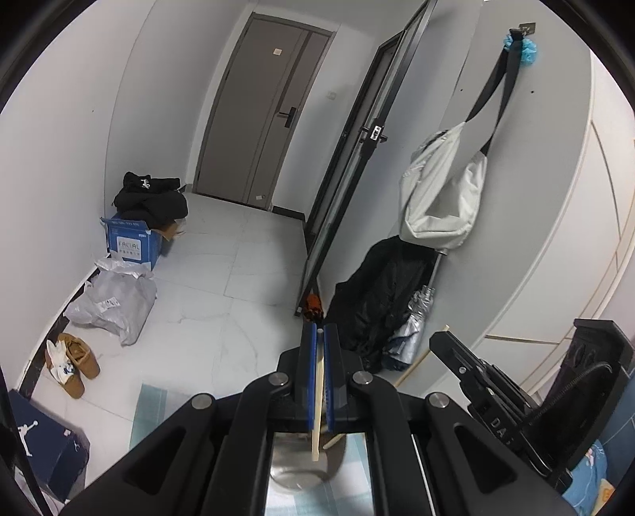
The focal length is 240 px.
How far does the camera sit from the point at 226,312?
1.126 metres

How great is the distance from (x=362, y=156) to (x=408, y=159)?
0.591 feet

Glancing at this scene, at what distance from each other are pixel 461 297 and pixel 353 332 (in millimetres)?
276

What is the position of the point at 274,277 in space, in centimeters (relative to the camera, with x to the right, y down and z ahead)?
(-26.1, 4.1, 151.7)

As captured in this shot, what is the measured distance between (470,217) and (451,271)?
0.459 feet

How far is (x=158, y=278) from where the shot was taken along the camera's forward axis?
1.113 metres

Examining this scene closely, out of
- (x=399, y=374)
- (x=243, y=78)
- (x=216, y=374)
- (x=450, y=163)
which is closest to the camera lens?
(x=450, y=163)

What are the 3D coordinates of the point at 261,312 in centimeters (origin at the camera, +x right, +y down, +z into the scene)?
(-28.1, 21.0, 122.2)

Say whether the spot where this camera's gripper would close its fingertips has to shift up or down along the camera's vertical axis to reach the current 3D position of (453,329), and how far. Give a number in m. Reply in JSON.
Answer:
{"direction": "down", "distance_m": 0.095}

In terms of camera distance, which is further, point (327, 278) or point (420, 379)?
point (327, 278)

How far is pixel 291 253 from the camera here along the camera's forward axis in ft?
6.081

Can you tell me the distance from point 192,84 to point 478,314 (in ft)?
7.090

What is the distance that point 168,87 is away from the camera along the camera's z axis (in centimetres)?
97.4

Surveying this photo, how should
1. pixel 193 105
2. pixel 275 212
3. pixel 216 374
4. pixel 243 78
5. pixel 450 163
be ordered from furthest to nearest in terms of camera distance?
1. pixel 275 212
2. pixel 243 78
3. pixel 193 105
4. pixel 216 374
5. pixel 450 163

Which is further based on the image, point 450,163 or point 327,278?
point 327,278

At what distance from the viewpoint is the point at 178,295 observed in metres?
1.084

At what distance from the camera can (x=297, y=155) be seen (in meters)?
2.162

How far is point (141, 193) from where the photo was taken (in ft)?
2.992

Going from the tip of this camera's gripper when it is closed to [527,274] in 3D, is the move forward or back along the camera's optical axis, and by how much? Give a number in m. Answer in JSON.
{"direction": "forward", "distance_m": 0.189}

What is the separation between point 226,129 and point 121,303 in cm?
189.5

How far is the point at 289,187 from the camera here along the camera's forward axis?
2.338 m

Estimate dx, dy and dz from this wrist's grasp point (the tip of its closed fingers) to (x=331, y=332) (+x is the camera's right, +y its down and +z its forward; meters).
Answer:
(0.007, -0.006, -0.017)

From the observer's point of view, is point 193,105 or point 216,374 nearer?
point 216,374

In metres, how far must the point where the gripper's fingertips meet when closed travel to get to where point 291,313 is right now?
1.194

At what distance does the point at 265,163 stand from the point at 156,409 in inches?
89.63

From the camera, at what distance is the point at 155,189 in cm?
99.2

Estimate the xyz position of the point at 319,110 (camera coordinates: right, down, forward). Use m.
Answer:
(0.028, -1.486, 1.925)
